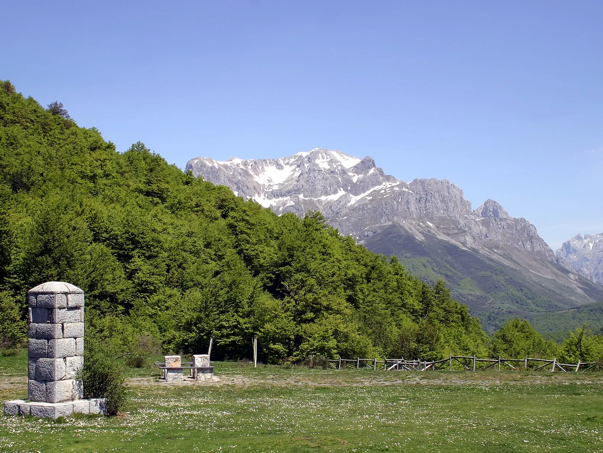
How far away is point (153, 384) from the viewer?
37.4m

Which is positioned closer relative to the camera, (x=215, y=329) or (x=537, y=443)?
(x=537, y=443)

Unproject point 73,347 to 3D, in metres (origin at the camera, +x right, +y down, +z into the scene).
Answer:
(-10.30, 5.46, 25.58)

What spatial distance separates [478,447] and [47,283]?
18856 mm

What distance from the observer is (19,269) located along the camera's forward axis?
6475 cm

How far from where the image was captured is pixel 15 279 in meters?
63.7

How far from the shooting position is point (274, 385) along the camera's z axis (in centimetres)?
3973

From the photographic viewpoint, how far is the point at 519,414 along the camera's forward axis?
2768 cm

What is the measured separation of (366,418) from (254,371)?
2431 centimetres

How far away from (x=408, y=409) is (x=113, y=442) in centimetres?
1600

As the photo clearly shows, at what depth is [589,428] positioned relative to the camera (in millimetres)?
23638

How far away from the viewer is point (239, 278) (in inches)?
3086

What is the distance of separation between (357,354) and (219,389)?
3345 cm

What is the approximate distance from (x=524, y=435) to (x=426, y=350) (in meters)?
56.0

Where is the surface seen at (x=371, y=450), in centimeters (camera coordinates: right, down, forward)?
(250, 792, 1996)

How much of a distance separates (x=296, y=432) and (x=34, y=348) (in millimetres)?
12266

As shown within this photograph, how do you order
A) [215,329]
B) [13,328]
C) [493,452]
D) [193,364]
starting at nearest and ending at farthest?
[493,452], [193,364], [13,328], [215,329]

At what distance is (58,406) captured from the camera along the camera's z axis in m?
23.6

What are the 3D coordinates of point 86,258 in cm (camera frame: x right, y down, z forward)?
(-2554, 382, 6720)

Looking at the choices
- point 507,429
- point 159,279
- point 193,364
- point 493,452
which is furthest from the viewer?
point 159,279

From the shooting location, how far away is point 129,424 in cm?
2341

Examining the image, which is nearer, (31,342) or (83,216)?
(31,342)

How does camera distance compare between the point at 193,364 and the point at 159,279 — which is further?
the point at 159,279
